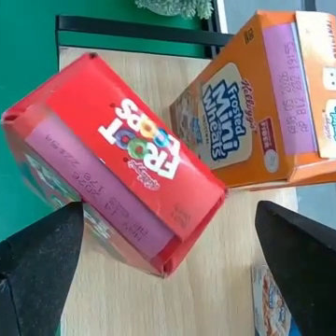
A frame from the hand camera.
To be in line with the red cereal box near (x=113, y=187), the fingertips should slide 2.2 centimeters to the left.
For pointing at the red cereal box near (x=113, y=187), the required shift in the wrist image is up.
